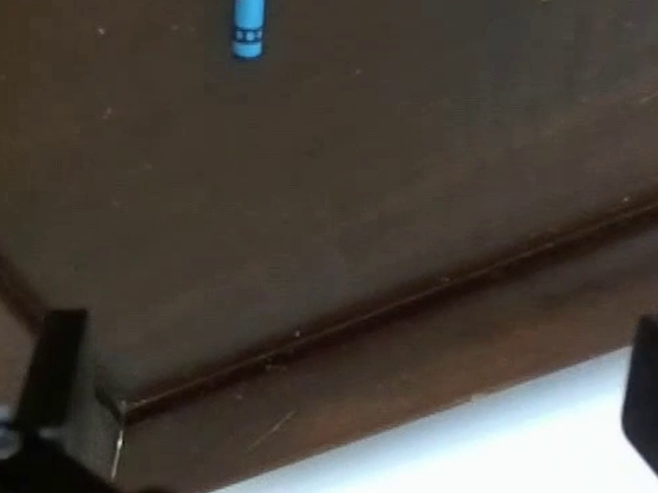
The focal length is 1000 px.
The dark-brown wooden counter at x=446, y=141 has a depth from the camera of 338mm.
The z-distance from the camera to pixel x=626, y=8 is 315mm.
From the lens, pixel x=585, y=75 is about 329mm away.
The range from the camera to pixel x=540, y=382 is 406mm.
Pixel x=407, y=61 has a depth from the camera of 317mm.
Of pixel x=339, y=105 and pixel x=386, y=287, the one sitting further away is pixel x=386, y=287.
